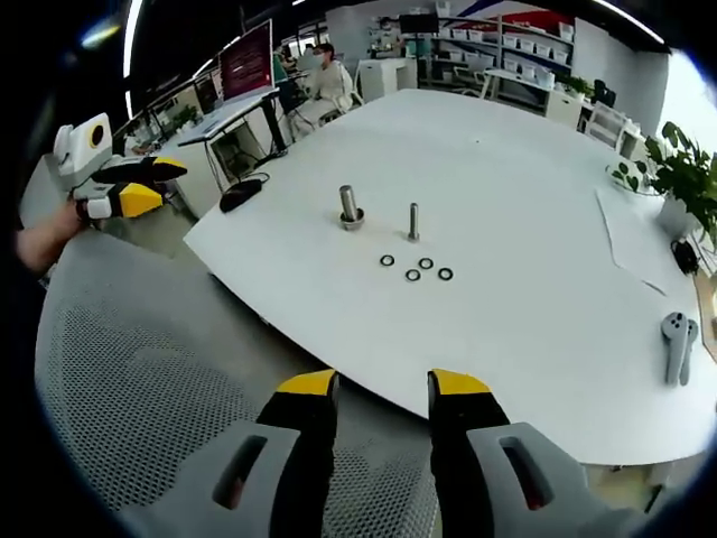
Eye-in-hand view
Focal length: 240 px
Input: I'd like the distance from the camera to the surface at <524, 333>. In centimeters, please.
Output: 22.0 centimeters.
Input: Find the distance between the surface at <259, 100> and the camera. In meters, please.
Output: 0.463 meters.
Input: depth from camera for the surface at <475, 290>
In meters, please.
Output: 0.262 meters.
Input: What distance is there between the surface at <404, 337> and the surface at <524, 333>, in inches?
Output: 5.5 inches.
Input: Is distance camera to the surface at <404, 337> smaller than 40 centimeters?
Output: Yes.
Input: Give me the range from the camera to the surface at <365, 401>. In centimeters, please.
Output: 20.5 centimeters.
